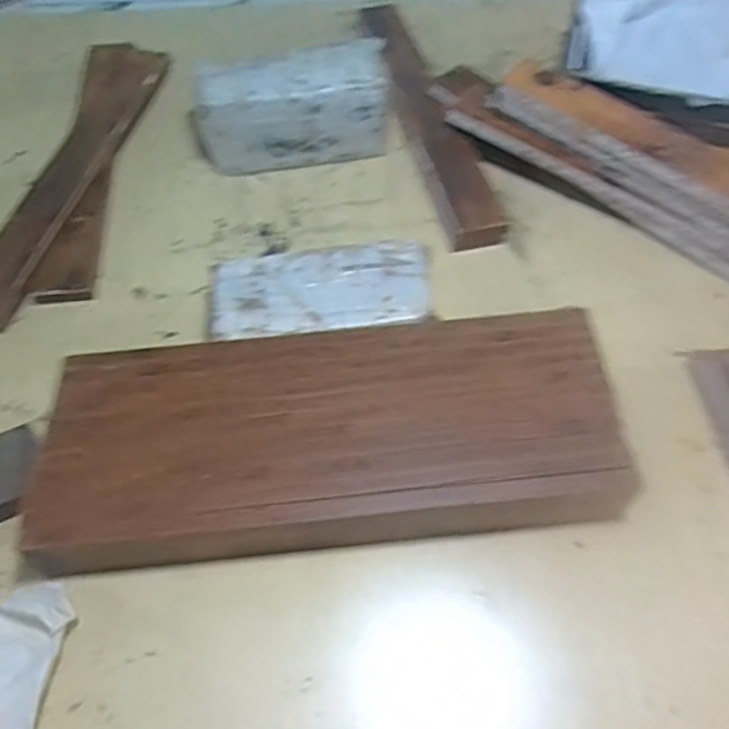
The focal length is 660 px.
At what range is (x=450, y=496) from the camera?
512 millimetres

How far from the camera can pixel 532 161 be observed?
75.4 cm

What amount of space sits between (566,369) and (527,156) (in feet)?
1.003

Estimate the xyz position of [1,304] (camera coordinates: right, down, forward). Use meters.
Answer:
(-0.358, -0.059, 0.654)

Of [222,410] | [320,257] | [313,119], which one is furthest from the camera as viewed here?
[313,119]

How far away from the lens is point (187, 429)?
528mm

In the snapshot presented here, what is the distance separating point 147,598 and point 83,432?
141 millimetres

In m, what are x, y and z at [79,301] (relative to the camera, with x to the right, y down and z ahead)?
(-0.293, -0.065, 0.683)

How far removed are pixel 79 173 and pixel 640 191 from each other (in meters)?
0.621

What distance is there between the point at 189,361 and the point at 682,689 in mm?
453

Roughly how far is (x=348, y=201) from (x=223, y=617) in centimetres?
47.2

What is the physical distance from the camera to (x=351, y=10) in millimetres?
969

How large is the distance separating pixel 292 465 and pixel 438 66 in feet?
2.120

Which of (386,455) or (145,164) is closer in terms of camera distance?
(386,455)

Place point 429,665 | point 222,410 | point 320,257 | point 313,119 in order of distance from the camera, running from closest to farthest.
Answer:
point 429,665 → point 222,410 → point 320,257 → point 313,119

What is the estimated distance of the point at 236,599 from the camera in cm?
51.6

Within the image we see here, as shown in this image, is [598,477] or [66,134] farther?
[66,134]

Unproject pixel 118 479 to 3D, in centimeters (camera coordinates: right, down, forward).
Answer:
(-18.7, 8.8, 50.4)

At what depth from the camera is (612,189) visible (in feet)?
2.399

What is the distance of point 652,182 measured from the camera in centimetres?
69.4

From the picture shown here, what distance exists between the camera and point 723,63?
30.13 inches

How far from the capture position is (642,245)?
2.393 ft

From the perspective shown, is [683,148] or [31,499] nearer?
[31,499]
